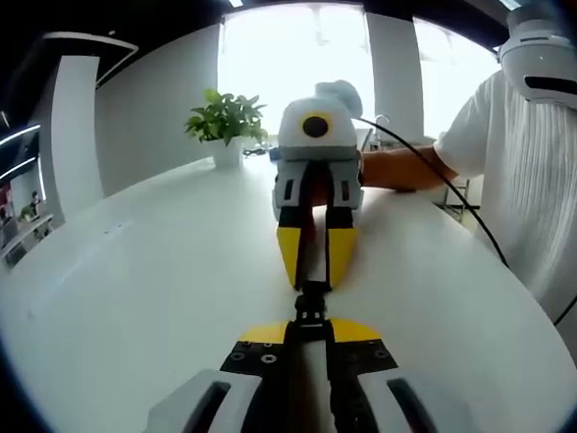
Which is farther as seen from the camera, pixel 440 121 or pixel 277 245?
pixel 440 121

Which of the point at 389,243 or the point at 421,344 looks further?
the point at 389,243

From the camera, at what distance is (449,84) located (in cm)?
137.6

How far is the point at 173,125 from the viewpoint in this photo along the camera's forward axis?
1.974 metres

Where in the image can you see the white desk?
(128, 292)

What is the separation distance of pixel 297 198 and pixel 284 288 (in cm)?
8.1

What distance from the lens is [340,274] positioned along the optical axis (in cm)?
15.8

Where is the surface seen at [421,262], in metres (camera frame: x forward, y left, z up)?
(0.174, -0.133, -0.046)

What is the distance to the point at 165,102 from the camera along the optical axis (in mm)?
1861

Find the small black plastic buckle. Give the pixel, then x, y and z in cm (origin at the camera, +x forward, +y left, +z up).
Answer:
(311, 306), at (12.7, -1.5, -5.9)

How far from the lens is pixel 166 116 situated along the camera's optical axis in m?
1.927

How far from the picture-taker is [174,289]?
0.554 feet

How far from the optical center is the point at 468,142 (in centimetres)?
19.9

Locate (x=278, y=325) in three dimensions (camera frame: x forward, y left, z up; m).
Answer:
(0.099, 0.006, -0.057)

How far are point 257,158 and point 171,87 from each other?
6.154ft

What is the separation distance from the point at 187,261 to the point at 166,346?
0.373ft

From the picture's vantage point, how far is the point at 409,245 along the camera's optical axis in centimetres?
20.5

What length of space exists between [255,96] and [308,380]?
35.15 inches

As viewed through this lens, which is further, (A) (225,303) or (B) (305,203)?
(B) (305,203)
